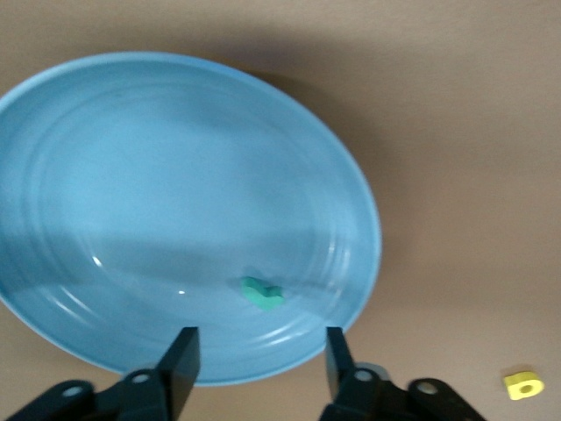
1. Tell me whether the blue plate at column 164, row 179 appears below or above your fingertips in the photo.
Above.
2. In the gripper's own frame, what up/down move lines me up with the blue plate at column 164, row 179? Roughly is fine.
Up 0.08 m.
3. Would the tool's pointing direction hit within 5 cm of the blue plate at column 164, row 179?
No.
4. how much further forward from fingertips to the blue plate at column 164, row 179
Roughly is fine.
Roughly 0.01 m.
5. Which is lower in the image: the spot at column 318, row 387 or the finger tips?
The spot at column 318, row 387.
